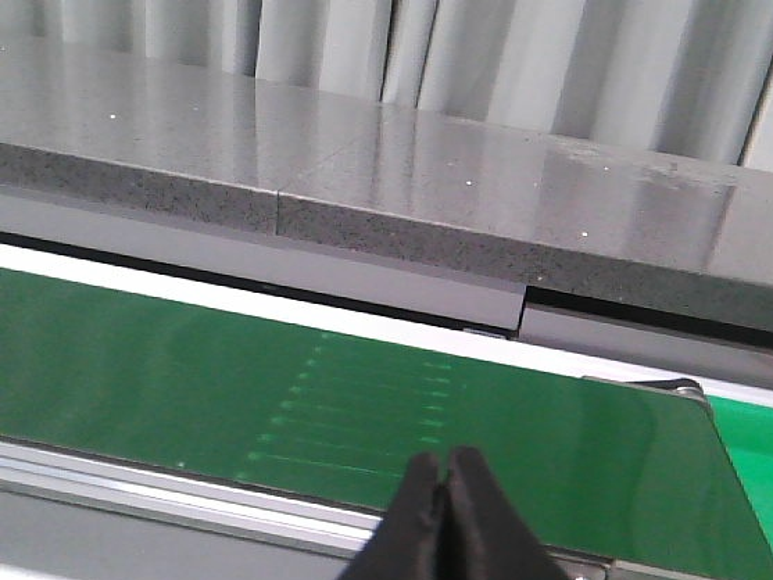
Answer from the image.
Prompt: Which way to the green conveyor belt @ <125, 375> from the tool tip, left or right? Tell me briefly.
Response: Easy: left.

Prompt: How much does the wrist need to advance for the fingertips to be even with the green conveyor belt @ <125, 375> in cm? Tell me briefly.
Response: 21.3 cm or so.

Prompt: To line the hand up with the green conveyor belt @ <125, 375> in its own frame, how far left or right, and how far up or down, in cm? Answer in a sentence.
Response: Move 15.9 cm to the left and 7.5 cm down.

